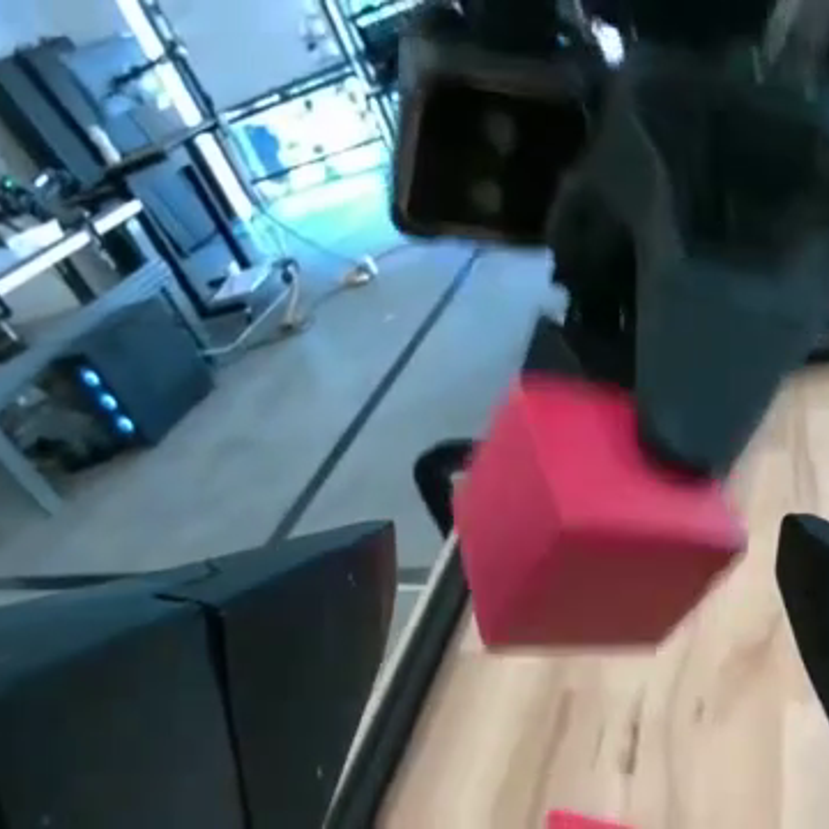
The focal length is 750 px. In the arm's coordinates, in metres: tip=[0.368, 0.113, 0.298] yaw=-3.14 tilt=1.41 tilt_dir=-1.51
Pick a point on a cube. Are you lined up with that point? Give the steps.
Cube: at (592, 519)
Where the gripper would land, going straight down: (585, 552)
Gap right in the image ≈ 0.004 m
Gap up in the image ≈ -0.009 m (as if seen from straight overhead; perspective puts the point's pixel above the landing spot)
Image right, in the arm's axes = (cos(yaw), sin(yaw)) = (cos(-3.14), sin(-3.14)) = (-1.000, -0.002)
Image up, in the arm's axes = (-sin(yaw), cos(yaw)) = (0.002, -1.000)
Move = gap right × image right + gap up × image up = 0.004 × (-1.000, -0.002) + (-0.009) × (0.002, -1.000) = (-0.004, 0.009) m
Goal = tip + move = (0.368, 0.113) + (-0.004, 0.009) = (0.364, 0.122) m
Length of the move = √((-0.004)² + 0.009²) = 0.010 m
Lined up (within 0.02 m)? 0.010 < 0.02, so yes
